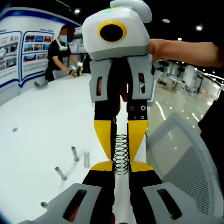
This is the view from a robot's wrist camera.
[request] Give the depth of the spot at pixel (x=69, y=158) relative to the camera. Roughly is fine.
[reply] 27 cm
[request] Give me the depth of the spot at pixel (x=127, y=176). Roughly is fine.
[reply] 23 cm
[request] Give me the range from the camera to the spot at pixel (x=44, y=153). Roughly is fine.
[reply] 26 cm
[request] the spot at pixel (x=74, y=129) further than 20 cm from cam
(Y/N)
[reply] Y
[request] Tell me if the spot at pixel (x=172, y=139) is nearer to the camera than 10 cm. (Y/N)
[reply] N
